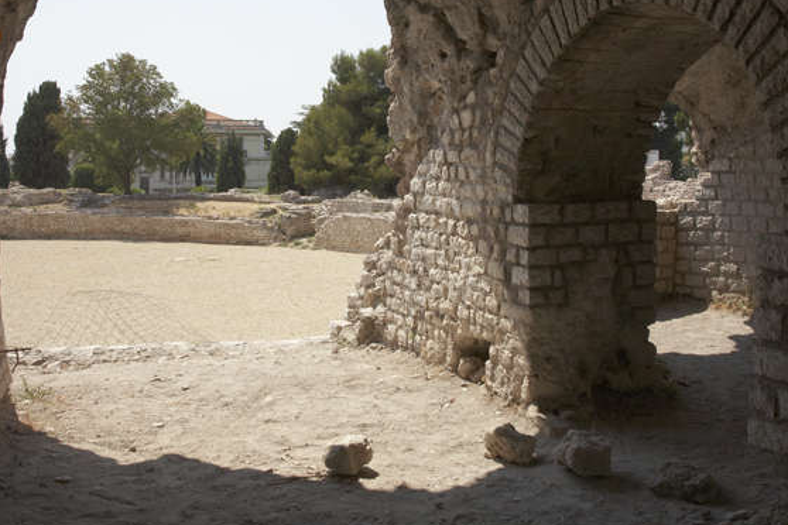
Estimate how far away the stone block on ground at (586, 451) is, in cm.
487.1
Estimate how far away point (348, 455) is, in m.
5.039
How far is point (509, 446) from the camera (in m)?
5.273
